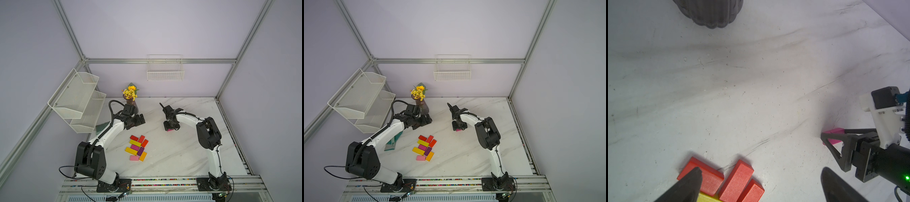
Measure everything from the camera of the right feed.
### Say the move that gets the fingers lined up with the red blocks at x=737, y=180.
4.2 centimetres left / 10.5 centimetres down

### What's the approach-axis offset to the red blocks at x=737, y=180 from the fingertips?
About 6.3 centimetres

